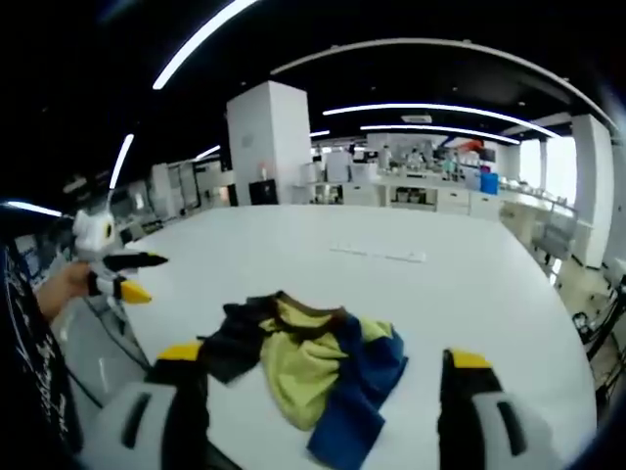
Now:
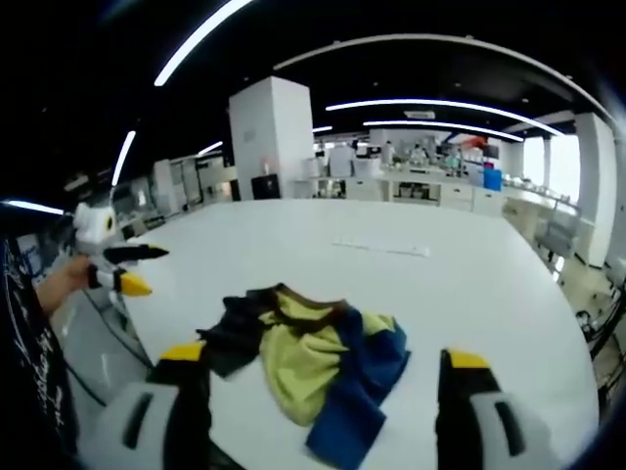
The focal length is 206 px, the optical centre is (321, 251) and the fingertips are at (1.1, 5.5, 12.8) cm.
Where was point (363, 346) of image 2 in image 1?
[361, 353]
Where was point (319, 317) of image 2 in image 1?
[318, 325]
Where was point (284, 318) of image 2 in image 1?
[284, 325]
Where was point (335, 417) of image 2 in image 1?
[335, 421]
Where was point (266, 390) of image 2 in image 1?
[267, 395]
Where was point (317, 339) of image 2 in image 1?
[317, 345]
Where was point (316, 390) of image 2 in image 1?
[317, 395]
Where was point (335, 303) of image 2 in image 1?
[333, 310]
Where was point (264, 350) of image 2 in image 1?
[265, 356]
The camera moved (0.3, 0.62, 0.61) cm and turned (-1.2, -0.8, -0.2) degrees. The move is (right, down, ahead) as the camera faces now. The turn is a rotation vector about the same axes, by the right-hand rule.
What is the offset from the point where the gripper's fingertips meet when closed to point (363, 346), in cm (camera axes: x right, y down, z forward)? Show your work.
Match in image 1: (361, 353)
Lens distortion: small
Corrected for the turn = (361, 353) rotated by (1.2, 0.8, 0.2) degrees = (363, 348)
Shift in y = 348 - 346 = 2 px, too small to triangulate
Estimated depth: about 25.3 cm
Right of the camera: about 5.6 cm
Down from the camera: about 12.8 cm
From the fingertips = (right, down, depth) - fingertips = (5.6, 12.8, 25.3) - (1.1, 5.5, 12.8) = (4.5, 7.3, 12.5) cm
Between the fingers? no
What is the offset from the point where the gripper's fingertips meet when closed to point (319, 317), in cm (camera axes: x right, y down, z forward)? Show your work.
Match in image 1: (318, 325)
Lens distortion: small
Corrected for the turn = (318, 325) rotated by (1.2, 0.8, 0.2) degrees = (321, 320)
Shift in y = 320 - 317 = 3 px, too small to triangulate
Estimated depth: about 30.1 cm
Right of the camera: about -0.4 cm
Down from the camera: about 10.0 cm
From the fingertips = (right, down, depth) - fingertips = (-0.4, 10.0, 30.1) - (1.1, 5.5, 12.8) = (-1.5, 4.5, 17.3) cm
Between the fingers? no
